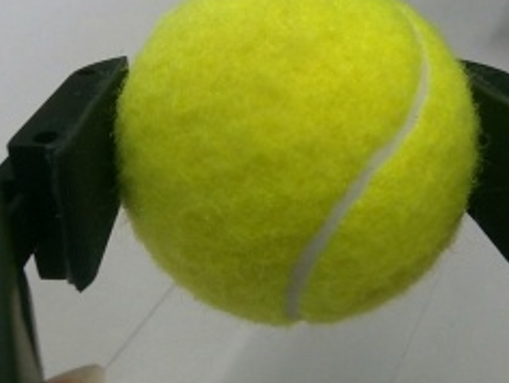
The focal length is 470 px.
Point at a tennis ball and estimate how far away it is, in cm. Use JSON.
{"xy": [297, 121], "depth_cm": 7.0}
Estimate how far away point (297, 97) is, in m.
0.070
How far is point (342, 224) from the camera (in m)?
0.071
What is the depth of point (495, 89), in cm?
9.1
